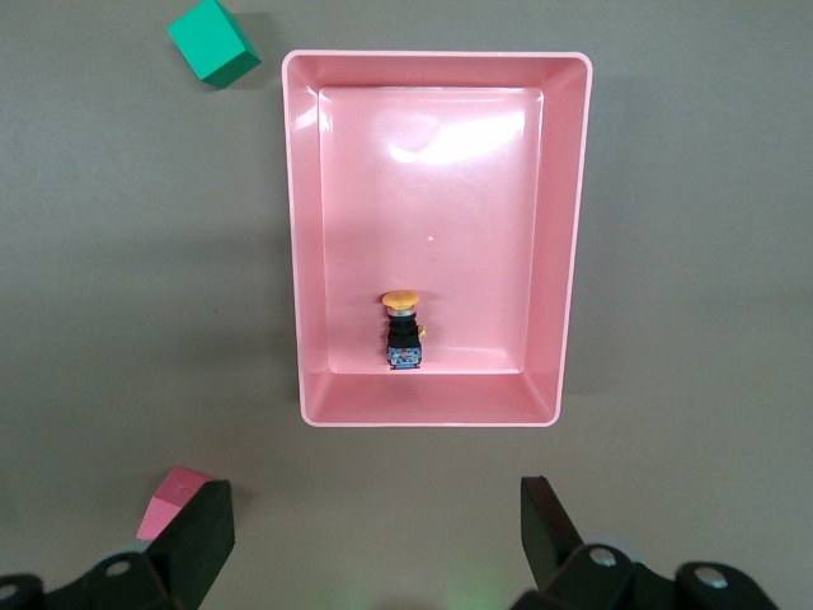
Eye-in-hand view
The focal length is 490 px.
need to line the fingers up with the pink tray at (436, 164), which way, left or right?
Right

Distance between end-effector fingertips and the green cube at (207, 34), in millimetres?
Approximately 417 millimetres

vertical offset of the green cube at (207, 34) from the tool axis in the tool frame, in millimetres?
Up: 261 millimetres

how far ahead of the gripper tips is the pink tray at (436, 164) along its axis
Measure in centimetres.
Approximately 35.0 centimetres

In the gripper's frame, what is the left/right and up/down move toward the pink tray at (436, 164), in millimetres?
Right: 41 millimetres, then up: 163 millimetres

